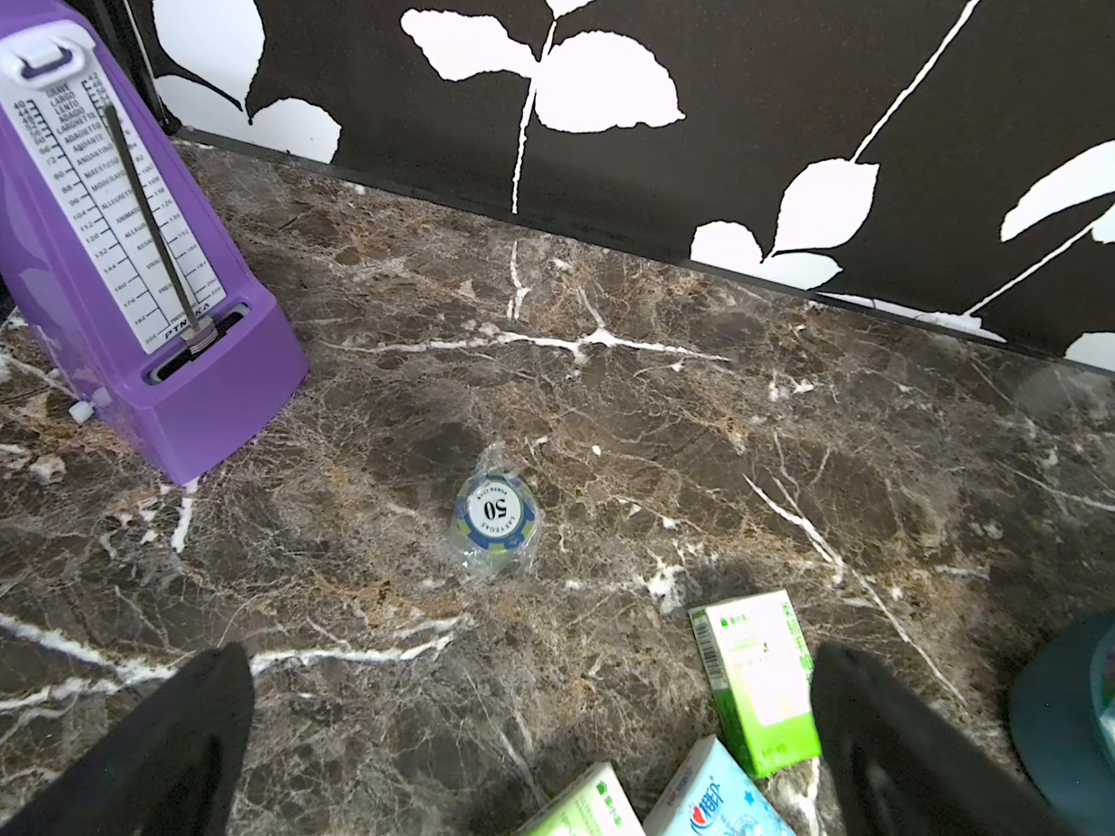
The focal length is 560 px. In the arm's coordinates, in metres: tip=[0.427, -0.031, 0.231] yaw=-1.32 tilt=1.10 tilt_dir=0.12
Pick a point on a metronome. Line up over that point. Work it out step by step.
Metronome: pixel (102, 217)
Going straight down, the gripper lands at: (436, 744)
Gap right in the image ~ -0.154 m
Gap up in the image ~ 0.150 m
Image right, in the arm's axes = (cos(yaw), sin(yaw)) = (cos(-1.32), sin(-1.32)) = (0.248, -0.969)
Image up, in the arm's axes = (-sin(yaw), cos(yaw)) = (0.969, 0.248)
Move = gap right * image right + gap up * image up = -0.154 * (0.248, -0.969) + 0.150 * (0.969, 0.248) = (0.107, 0.186) m
New position = tip + move = (0.427, -0.031) + (0.107, 0.186) = (0.534, 0.155) m
Distance to move = sqrt(0.107**2 + 0.186**2) = 0.215 m
Lined up to begin with (within 0.02 m)? 0.215 >= 0.02, so no
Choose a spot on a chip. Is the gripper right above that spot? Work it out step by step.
Chip: pixel (493, 511)
Going straight down, the gripper lands at: (436, 744)
Gap right in the image ~ 0.015 m
Gap up in the image ~ 0.089 m
Image right, in the arm's axes = (cos(yaw), sin(yaw)) = (cos(-1.32), sin(-1.32)) = (0.248, -0.969)
Image up, in the arm's axes = (-sin(yaw), cos(yaw)) = (0.969, 0.248)
Move = gap right * image right + gap up * image up = 0.015 * (0.248, -0.969) + 0.089 * (0.969, 0.248) = (0.090, 0.008) m
New position = tip + move = (0.427, -0.031) + (0.090, 0.008) = (0.517, -0.023) m
Distance to move = sqrt(0.090**2 + 0.008**2) = 0.090 m
Lined up (within 0.02 m)? 0.090 >= 0.02, so no
